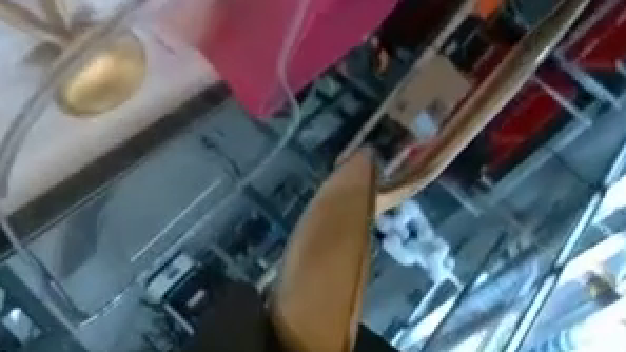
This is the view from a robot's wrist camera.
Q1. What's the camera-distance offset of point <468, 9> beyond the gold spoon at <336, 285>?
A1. 9.3 ft

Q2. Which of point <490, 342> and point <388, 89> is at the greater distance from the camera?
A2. point <490, 342>

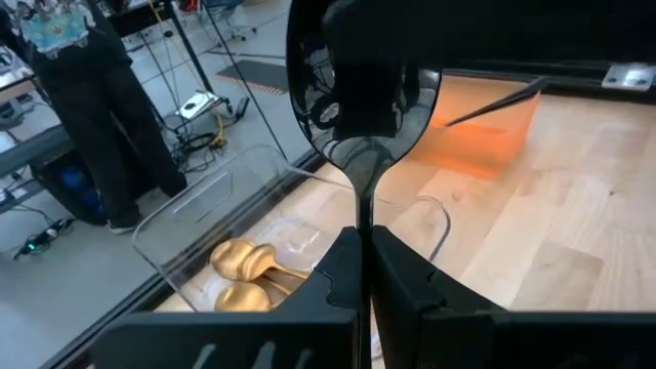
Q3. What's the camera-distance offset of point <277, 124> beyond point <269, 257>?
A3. 7.0 ft

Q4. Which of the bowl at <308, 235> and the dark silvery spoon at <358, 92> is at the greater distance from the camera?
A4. the bowl

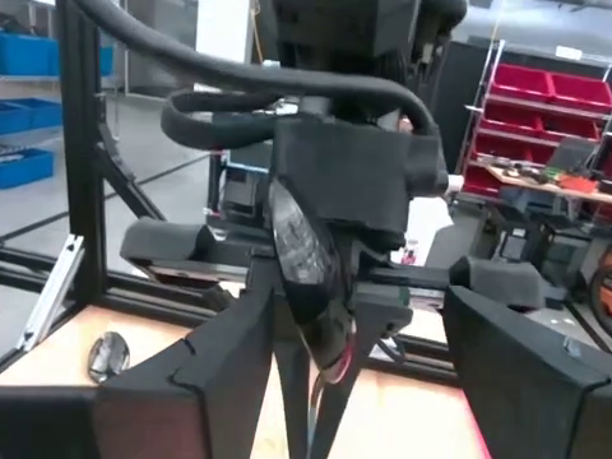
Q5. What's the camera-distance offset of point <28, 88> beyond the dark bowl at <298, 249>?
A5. 11.6 ft

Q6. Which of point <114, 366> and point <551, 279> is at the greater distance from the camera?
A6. point <551, 279>

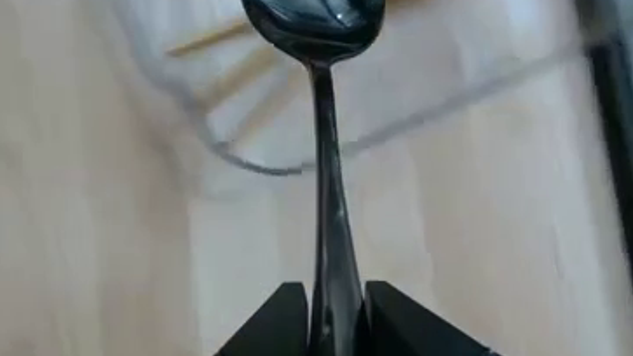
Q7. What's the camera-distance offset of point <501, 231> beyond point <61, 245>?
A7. 0.3 ft

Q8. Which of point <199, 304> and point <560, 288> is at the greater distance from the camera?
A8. point <560, 288>

